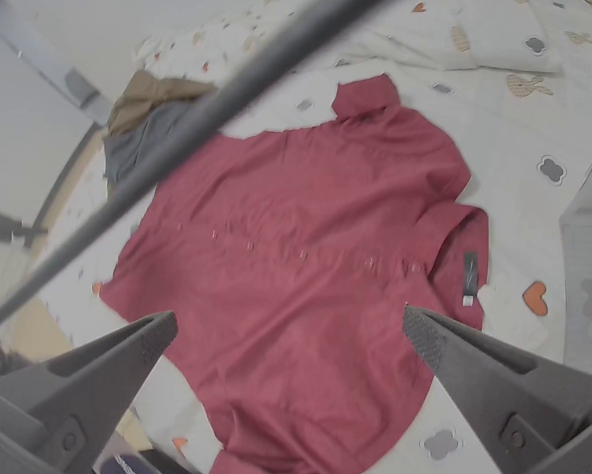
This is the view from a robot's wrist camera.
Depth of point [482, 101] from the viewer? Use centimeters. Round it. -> 33 centimeters.
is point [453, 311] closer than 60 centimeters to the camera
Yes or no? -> Yes.
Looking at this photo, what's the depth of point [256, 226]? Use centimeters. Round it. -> 41 centimeters.
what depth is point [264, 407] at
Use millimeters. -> 300 millimeters.
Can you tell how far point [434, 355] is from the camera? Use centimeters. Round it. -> 8 centimeters.
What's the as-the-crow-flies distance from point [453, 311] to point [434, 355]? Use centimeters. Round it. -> 21 centimeters.
